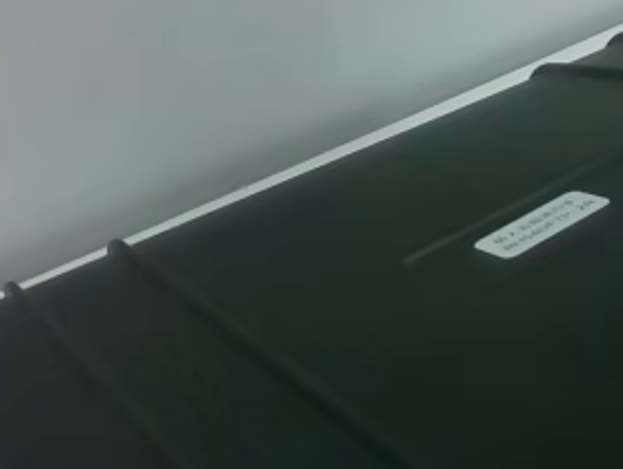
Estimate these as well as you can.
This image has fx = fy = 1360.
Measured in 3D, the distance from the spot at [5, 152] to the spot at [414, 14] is 16.2 cm.
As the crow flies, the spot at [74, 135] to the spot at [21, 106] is 2.7 cm.
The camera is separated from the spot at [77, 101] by 46.5 cm.
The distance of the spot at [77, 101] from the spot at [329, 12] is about 9.7 cm.
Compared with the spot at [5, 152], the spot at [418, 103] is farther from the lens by 9.7 cm.
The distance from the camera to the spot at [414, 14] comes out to 52.3 cm.
